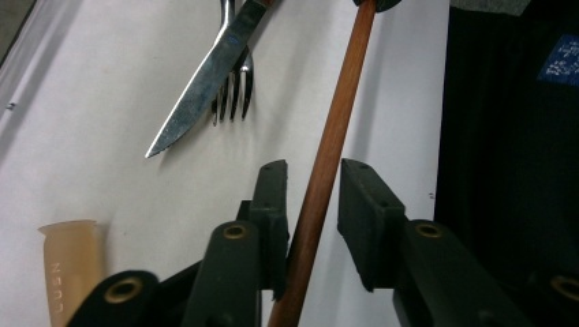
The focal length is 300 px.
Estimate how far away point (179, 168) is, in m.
0.15
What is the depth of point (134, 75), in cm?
16.5
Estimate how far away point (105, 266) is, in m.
0.14
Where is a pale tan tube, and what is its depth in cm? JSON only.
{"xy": [73, 244], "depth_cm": 12.6}
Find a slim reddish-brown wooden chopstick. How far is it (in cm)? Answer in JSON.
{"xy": [286, 311], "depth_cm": 7.5}
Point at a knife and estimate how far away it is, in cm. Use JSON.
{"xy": [213, 70], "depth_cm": 15.6}
